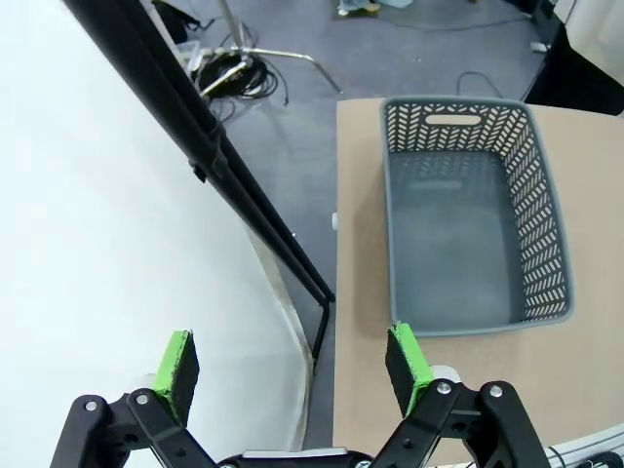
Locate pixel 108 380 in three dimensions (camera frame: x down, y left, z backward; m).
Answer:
(0.170, 0.237, -0.344)

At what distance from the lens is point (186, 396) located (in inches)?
4.53

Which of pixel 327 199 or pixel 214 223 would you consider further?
pixel 327 199

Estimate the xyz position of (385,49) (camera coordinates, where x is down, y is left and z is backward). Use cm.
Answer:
(-103.1, -41.3, -174.5)

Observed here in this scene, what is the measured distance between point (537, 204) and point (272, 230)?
1.253 ft

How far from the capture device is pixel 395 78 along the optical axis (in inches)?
65.56

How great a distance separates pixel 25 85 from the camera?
36.8 cm

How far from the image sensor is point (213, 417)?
58.1cm

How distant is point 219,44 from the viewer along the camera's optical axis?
195.6cm

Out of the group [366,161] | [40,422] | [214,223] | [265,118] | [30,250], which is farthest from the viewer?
[265,118]

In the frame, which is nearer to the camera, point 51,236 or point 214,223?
point 51,236

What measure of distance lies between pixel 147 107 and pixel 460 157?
472mm

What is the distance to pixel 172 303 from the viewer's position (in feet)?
1.811

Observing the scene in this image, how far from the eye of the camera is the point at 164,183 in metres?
0.809

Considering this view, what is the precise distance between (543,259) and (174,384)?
0.457m

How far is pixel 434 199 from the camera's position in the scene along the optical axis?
1.691ft

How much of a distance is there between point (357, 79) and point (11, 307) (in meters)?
1.771

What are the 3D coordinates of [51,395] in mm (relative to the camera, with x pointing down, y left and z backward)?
(157, 255, -254)

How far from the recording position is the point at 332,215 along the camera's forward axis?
1474 millimetres

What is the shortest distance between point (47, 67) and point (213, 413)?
0.696 m

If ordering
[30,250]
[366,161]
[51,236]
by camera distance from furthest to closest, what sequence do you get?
1. [366,161]
2. [51,236]
3. [30,250]

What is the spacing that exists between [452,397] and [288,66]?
1.973m

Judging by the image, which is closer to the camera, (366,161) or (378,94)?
(366,161)
